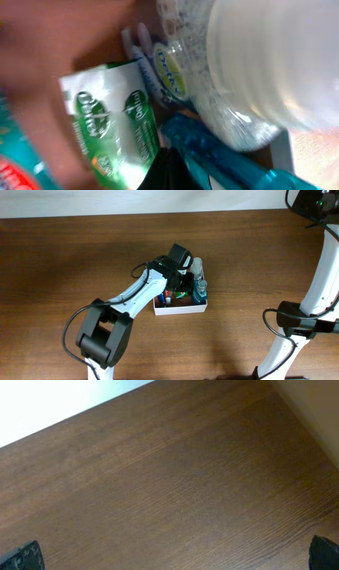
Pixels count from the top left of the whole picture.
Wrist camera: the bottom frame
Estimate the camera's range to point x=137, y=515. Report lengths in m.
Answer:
0.468m
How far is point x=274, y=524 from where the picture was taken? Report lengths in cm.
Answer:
48.5cm
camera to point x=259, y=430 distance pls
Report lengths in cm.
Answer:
53.9cm
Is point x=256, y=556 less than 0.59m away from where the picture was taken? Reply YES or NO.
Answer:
YES
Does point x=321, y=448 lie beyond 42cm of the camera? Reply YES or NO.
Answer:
YES
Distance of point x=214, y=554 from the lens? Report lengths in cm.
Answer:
46.0cm
